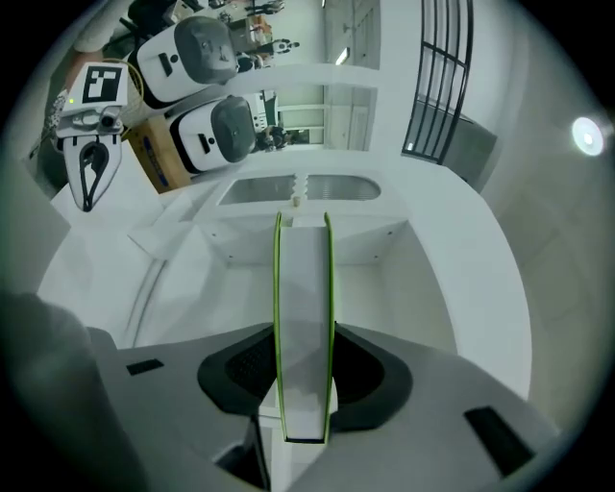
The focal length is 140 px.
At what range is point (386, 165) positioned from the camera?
4.344 ft

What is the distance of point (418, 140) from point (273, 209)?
2.629 m

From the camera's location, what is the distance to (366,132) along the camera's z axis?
1584 millimetres

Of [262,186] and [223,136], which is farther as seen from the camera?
[223,136]

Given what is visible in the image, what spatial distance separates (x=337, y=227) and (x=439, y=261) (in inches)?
10.81

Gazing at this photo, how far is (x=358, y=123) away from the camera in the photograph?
181.0cm

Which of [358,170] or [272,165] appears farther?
[272,165]

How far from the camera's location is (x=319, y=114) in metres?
4.184

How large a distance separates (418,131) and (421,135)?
0.274ft

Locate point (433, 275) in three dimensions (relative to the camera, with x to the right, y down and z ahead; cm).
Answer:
(28.1, 6.4, 25.9)

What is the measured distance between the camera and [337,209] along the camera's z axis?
37.0cm

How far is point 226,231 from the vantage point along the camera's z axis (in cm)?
41.7

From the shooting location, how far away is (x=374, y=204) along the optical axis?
1.252ft

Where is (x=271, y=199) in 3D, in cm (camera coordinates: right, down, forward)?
(-10.7, -14.1, 41.3)

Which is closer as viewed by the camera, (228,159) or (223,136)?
(223,136)

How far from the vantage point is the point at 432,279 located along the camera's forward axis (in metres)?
0.261

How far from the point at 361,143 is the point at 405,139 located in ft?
2.247

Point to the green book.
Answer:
(305,307)
